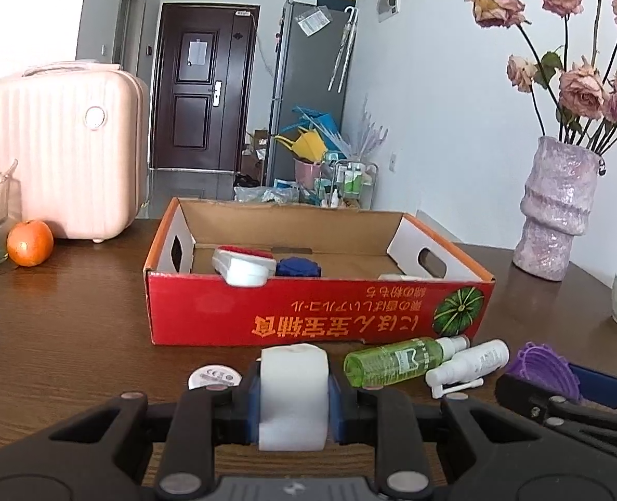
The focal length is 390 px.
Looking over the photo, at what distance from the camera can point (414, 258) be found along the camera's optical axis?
51.2 centimetres

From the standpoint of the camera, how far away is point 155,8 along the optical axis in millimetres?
3591

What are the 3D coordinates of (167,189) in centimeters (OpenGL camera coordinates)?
(-141.8, 62.5, -372.0)

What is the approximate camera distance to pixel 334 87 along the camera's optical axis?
289.5cm

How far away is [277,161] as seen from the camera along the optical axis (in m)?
3.065

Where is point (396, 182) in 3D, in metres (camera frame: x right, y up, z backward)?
(0.436, 0.340, -1.872)

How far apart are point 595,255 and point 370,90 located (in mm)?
1954

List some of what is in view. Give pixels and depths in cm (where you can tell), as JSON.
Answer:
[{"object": "vase", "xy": [558, 209], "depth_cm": 55.1}, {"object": "white spray bottle", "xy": [472, 365], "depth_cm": 30.4}, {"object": "white round disc", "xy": [213, 377]}, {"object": "wooden table", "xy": [38, 344], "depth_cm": 27.6}, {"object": "pink case", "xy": [54, 168], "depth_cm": 42.3}, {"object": "green spray bottle", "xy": [394, 358], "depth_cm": 29.2}]

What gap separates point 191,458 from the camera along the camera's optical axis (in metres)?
0.064

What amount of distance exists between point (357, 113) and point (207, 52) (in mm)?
2566

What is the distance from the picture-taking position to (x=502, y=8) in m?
0.362

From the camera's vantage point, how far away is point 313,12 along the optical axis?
2622mm

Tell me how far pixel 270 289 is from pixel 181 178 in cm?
423.1

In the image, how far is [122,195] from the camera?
1.527 feet

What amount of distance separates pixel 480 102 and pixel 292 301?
1200 mm

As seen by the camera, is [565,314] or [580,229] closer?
[565,314]

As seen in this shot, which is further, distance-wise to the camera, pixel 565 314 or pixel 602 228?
pixel 602 228

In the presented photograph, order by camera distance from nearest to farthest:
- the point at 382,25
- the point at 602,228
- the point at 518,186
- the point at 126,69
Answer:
the point at 602,228 → the point at 518,186 → the point at 382,25 → the point at 126,69
